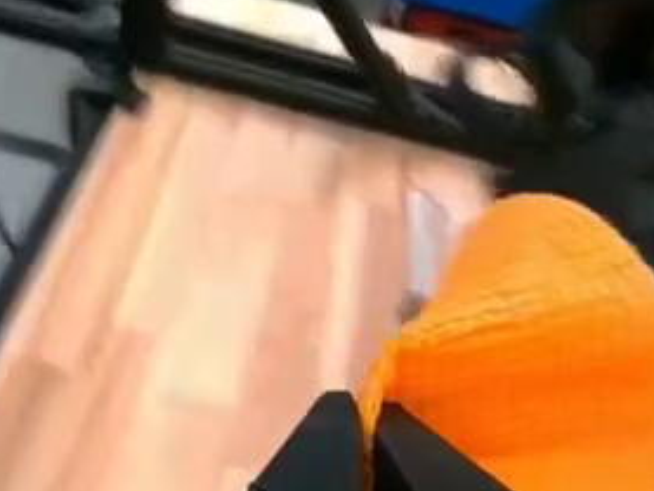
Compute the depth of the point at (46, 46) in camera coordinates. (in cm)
~63.3 cm
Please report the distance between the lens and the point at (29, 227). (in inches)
~19.3 in
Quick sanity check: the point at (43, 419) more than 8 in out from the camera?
yep
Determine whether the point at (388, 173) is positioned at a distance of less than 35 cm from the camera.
nope
